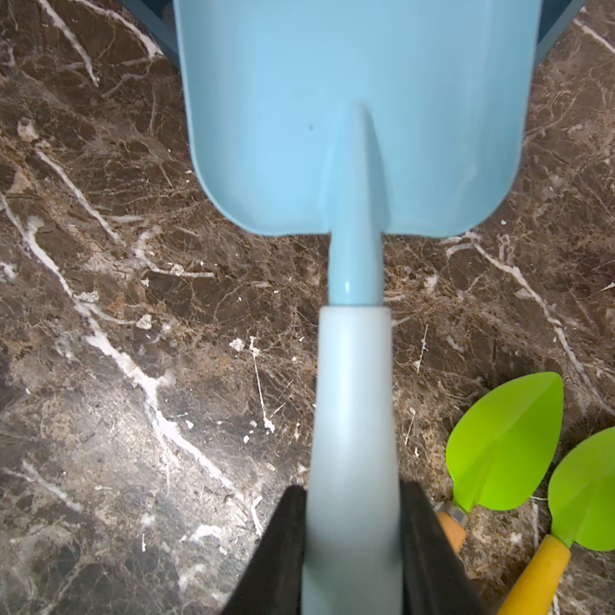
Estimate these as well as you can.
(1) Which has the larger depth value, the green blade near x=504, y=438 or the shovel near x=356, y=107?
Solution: The green blade.
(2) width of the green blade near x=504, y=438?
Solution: 8.1 cm.
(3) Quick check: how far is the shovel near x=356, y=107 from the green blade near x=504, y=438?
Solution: 24.1 cm.
